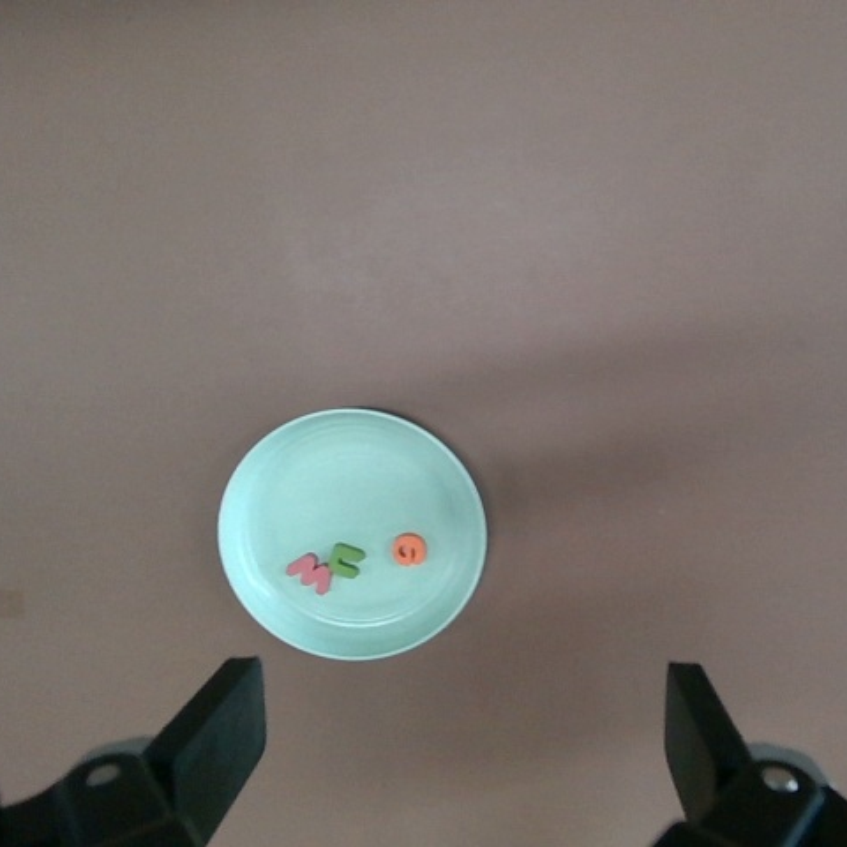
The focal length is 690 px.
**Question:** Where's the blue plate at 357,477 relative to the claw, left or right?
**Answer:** Left.

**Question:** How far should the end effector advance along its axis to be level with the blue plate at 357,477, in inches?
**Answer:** 14.3 inches.

